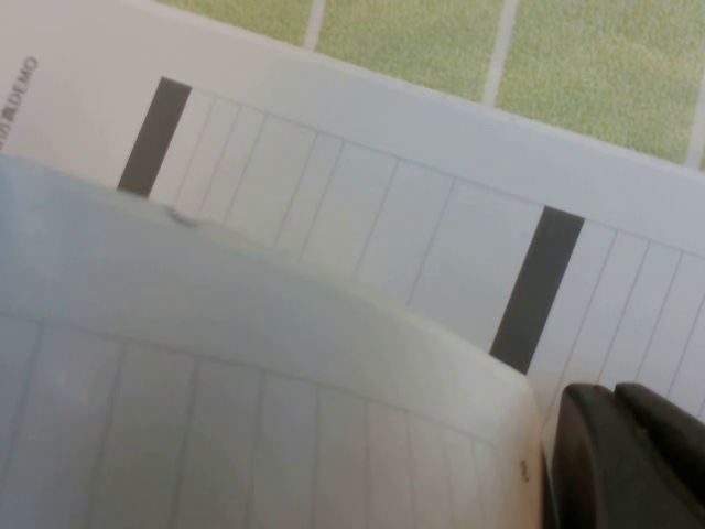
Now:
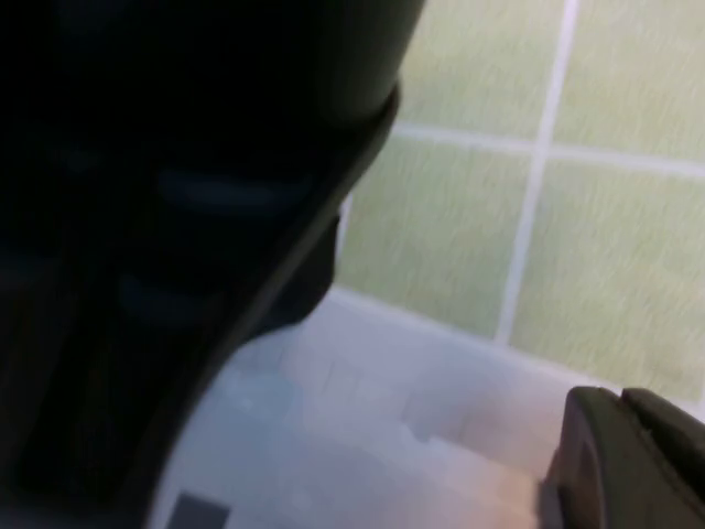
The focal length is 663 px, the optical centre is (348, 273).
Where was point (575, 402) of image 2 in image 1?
on the gripper
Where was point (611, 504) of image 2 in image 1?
on the gripper
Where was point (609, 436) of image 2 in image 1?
on the gripper
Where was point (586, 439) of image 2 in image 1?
on the gripper
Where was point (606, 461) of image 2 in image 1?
on the gripper
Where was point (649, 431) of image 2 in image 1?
on the gripper
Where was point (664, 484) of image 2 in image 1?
on the gripper
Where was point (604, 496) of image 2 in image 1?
on the gripper
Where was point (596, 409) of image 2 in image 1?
on the gripper
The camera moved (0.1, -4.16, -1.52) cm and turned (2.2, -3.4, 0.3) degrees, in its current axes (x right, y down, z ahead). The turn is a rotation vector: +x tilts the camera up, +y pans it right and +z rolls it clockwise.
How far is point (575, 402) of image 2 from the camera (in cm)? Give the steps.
Same point in image 1: it moves with the camera, so can't triangulate
Depth by eye ~ 10.6 cm
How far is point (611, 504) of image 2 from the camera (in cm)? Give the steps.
Same point in image 1: it moves with the camera, so can't triangulate
Depth by eye ~ 7.7 cm
